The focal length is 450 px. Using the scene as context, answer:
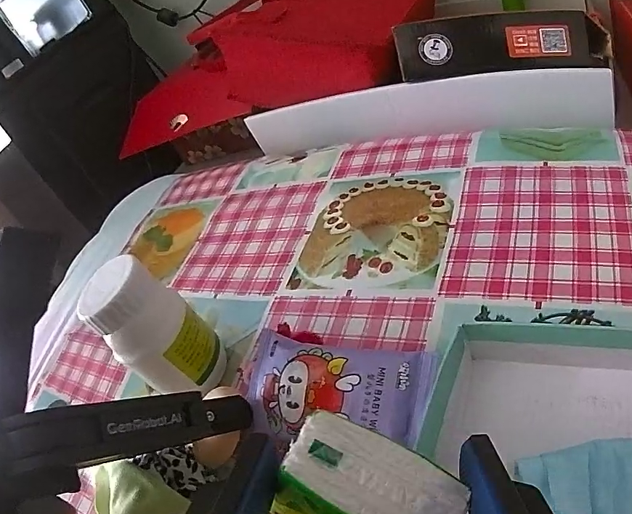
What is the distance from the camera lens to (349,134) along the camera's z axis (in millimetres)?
478

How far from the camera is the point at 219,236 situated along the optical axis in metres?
0.42

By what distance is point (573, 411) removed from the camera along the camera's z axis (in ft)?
0.57

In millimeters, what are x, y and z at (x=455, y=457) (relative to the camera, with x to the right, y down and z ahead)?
(65, 93, 187)

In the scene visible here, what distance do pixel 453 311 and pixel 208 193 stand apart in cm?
32.9

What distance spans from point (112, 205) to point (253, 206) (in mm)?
467

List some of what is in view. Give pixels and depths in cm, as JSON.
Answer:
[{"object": "blue face mask", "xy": [604, 486], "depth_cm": 12.8}, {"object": "white tray", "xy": [611, 355], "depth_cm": 17.5}, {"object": "tissue pack", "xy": [378, 494], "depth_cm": 8.6}, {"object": "counter", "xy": [545, 221], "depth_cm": 26.6}]

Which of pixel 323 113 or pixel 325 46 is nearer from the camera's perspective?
pixel 325 46

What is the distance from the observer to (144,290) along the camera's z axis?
0.821ft

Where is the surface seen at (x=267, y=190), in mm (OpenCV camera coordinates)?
(-48, -66, 435)

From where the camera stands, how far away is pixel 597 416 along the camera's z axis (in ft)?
0.55

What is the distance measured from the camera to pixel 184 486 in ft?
0.72

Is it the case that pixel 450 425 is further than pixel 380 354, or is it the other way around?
pixel 380 354

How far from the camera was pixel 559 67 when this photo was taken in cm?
33.8

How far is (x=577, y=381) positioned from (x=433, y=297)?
10.3cm

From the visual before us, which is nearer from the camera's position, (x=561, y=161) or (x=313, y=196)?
(x=561, y=161)

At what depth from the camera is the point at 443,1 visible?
598 mm
